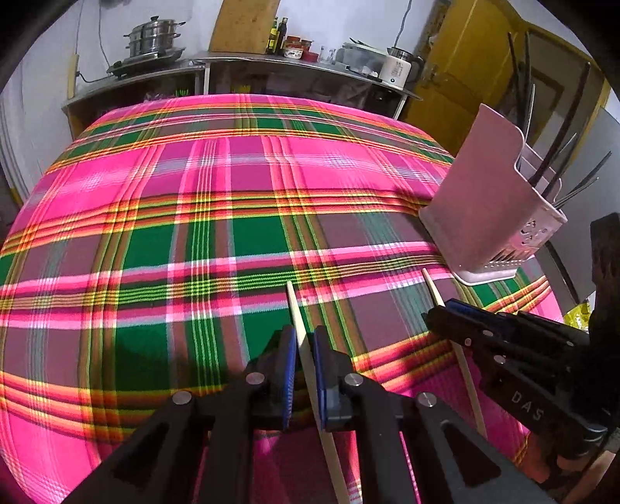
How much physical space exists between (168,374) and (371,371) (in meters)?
0.11

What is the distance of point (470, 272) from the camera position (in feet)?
0.59

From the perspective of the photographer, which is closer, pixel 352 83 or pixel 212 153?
pixel 212 153

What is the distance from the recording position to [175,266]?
0.438ft

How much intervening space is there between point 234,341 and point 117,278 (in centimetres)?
8.9

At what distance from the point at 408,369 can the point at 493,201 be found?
14.5 cm

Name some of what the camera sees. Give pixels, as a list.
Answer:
- steamer pot (155, 39)
- metal counter (252, 57)

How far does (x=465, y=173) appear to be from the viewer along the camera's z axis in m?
0.16

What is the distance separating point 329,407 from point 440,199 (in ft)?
0.70

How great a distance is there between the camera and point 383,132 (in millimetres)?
374

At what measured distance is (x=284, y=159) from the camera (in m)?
0.22

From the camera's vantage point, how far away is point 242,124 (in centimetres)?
25.9

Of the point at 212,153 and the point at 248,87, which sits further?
the point at 248,87

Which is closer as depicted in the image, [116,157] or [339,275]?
[339,275]

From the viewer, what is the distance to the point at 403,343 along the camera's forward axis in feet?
0.46

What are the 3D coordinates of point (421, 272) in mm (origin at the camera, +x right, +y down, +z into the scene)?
(92, 1, 177)

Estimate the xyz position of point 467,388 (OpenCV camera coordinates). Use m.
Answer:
(0.115, 0.084, 0.127)

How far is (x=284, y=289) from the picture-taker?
143 millimetres
